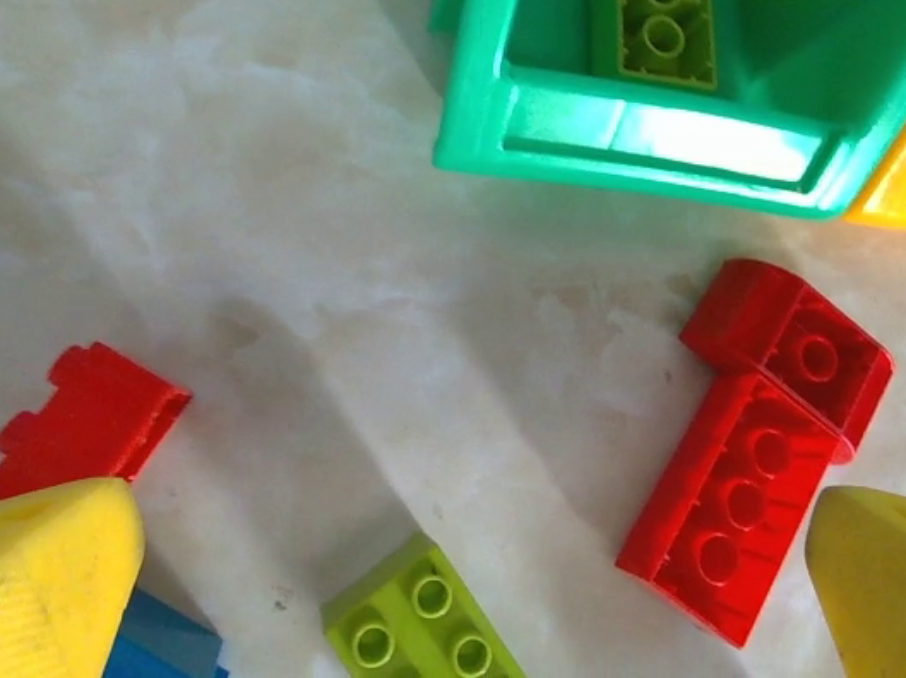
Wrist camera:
### Which way, rightward or leftward in the camera's view, must the red lego at (762, 447) be slid to knock into the yellow-green lego at (429, 636)?
Options: leftward | rightward
leftward

### Which side of the yellow-green lego at (429, 636), left or right in the camera view, faces away from the red lego at (762, 447)?
Options: left | right
left

